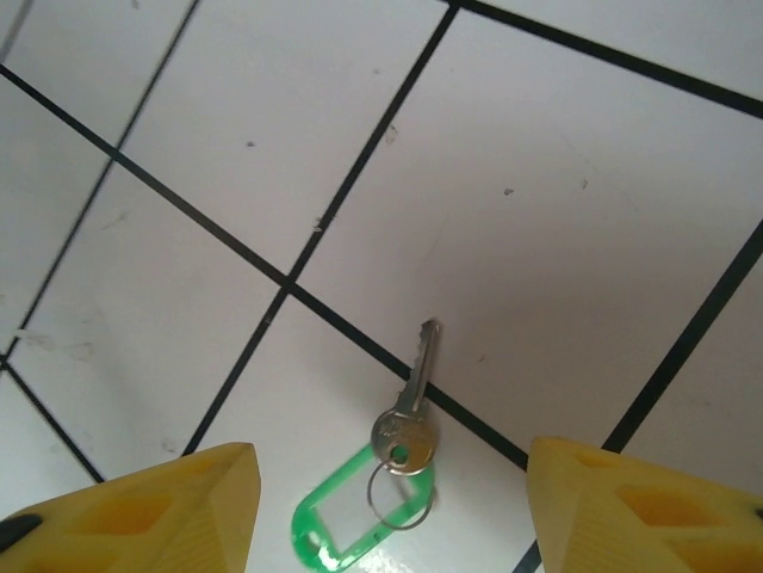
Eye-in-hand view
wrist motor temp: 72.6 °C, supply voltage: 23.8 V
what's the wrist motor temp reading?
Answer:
The wrist motor temperature is 72.6 °C.
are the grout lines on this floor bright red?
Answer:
No, they're black.
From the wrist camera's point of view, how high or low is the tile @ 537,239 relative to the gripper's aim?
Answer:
Around 3.0cm up, I think.
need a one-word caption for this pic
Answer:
Key
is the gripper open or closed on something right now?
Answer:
The gripper is open, with nothing held between its fingers.
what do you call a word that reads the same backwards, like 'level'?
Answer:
A word that reads the same in both directions is called a palindrome.
